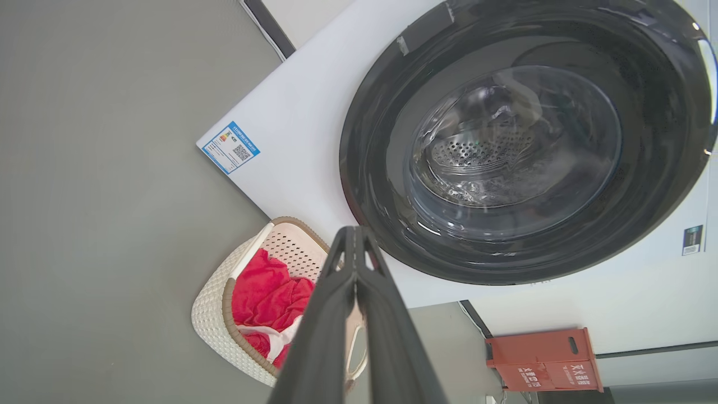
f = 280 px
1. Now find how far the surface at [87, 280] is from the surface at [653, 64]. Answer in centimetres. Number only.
78.6
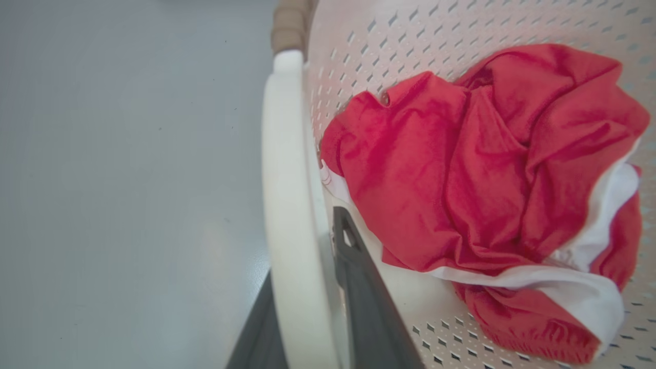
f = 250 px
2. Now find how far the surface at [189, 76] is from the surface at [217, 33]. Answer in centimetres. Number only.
9.5
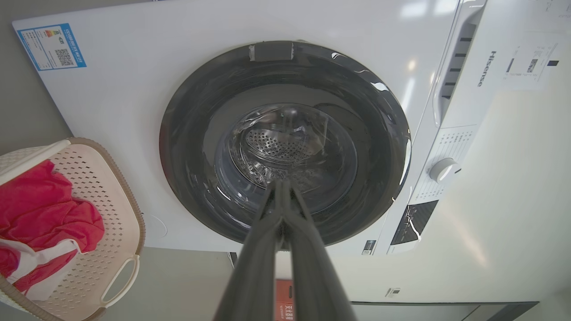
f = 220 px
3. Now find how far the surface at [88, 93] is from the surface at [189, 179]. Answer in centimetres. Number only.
26.9
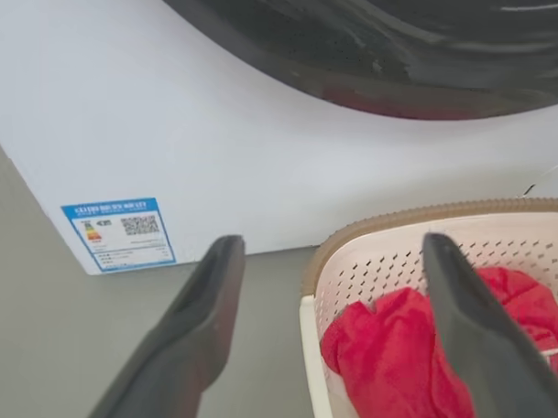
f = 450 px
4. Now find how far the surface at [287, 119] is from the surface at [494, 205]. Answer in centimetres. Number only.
19.5
